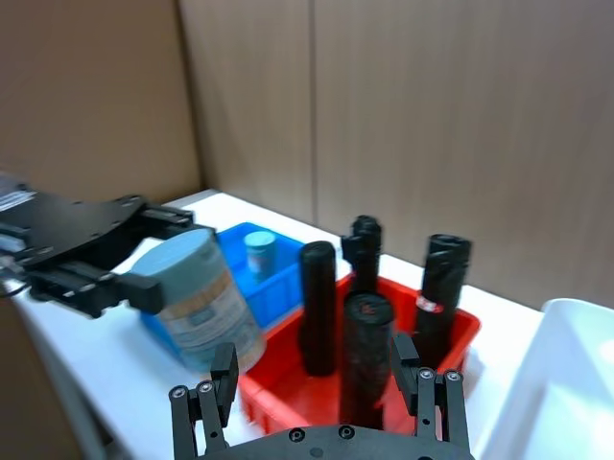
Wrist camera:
> How far into the scene is the spot at (554,60), counting from the camera? Report lengths in centimeters. Tell me briefly.
About 43.4 centimeters.
> What's the camera's distance to the spot at (327,433)? Report lengths in centimeters. Tell me briefly.
The camera is 11.5 centimeters from the spot at (327,433).
> The spot at (539,185) vs the spot at (200,294): how much deeper into the scene is the first? Report lengths in centimeters. Tell me briefly.
About 29.1 centimeters.
> If I'm looking through this camera, how far away is the spot at (113,42)? Report lengths in centimeters. Tell me briefly.
Estimated at 75.8 centimeters.
